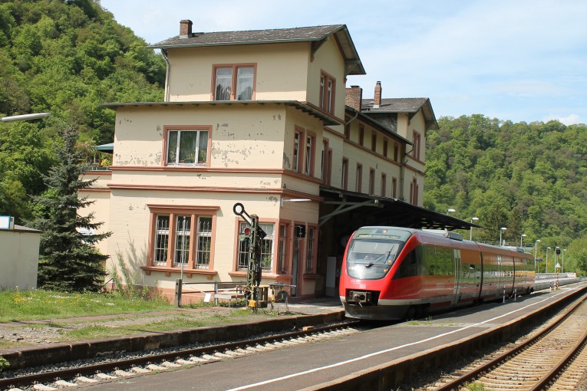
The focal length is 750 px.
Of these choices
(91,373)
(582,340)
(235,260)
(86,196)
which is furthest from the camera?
(86,196)

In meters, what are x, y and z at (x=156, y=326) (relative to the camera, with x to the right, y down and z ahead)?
(-2.98, 2.86, 16.26)

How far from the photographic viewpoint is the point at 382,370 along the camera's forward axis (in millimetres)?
10995

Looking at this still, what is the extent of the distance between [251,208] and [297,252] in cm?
262

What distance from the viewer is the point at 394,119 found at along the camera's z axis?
148ft

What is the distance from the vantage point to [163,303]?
23063 mm

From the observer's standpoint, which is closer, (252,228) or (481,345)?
(481,345)

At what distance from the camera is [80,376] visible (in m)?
11.1

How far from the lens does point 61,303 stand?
19.6 metres

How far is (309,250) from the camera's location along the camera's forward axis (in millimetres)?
29119

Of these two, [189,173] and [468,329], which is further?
[189,173]

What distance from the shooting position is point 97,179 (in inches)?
1324

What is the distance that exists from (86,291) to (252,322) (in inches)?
424

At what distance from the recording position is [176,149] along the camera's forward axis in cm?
2780

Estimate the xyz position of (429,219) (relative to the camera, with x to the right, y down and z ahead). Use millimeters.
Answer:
(6939, 1235, 38618)

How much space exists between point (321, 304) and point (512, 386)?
1355cm

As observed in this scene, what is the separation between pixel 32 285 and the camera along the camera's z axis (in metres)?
25.1

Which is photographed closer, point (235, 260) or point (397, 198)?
point (235, 260)

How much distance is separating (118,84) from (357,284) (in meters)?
63.3

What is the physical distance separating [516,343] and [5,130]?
5833cm

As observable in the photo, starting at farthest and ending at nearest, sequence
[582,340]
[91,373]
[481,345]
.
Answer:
[582,340] → [481,345] → [91,373]

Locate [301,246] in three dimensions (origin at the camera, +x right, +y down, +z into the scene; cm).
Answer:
(31, 190, 2805)

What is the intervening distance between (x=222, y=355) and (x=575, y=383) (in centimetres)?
646
